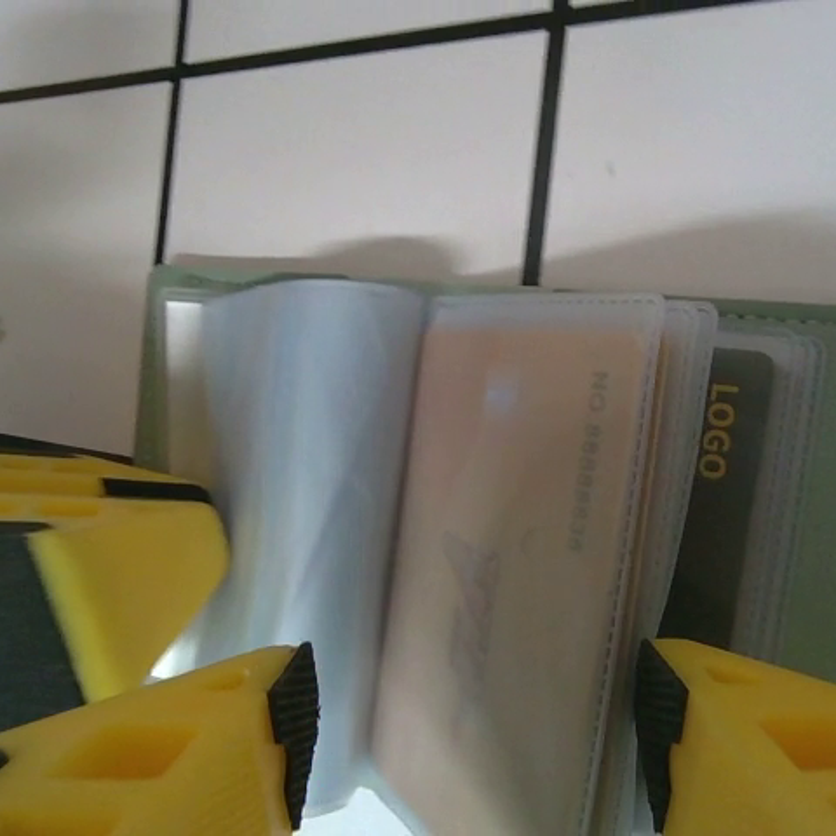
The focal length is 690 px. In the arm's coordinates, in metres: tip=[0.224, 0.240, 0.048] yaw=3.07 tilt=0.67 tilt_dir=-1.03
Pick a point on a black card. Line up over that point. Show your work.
Black card: at (718, 507)
Spot straight below the gripper: (507, 657)
Offset right in the picture ≈ 0.030 m
Offset up in the picture ≈ 0.021 m
Picture right, in the arm's axes = (cos(yaw), sin(yaw)) = (cos(3.07), sin(3.07)) = (-0.997, 0.072)
Picture up, in the arm's axes = (-sin(yaw), cos(yaw)) = (-0.072, -0.997)
Move = offset right · picture right + offset up · picture up = 0.030 · (-0.997, 0.072) + 0.021 · (-0.072, -0.997) = (-0.031, -0.019) m
Target = tip + move = (0.224, 0.240) + (-0.031, -0.019) = (0.193, 0.221) m
Length of the move = √((-0.031)² + (-0.019)²) = 0.036 m
Lined up to begin with (within 0.02 m)? 0.036 ≥ 0.02, so no
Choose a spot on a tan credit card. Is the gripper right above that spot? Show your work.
Tan credit card: at (512, 523)
Spot straight below the gripper: (507, 657)
Offset right in the picture ≈ 0.001 m
Offset up in the picture ≈ 0.020 m
Picture right, in the arm's axes = (cos(yaw), sin(yaw)) = (cos(3.07), sin(3.07)) = (-0.997, 0.072)
Picture up, in the arm's axes = (-sin(yaw), cos(yaw)) = (-0.072, -0.997)
Move = offset right · picture right + offset up · picture up = 0.001 · (-0.997, 0.072) + 0.020 · (-0.072, -0.997) = (-0.002, -0.020) m
Target = tip + move = (0.224, 0.240) + (-0.002, -0.020) = (0.222, 0.220) m
Length of the move = √((-0.002)² + (-0.020)²) = 0.02010 m
Lined up (within 0.02 m)? 0.02010 ≥ 0.02, so no
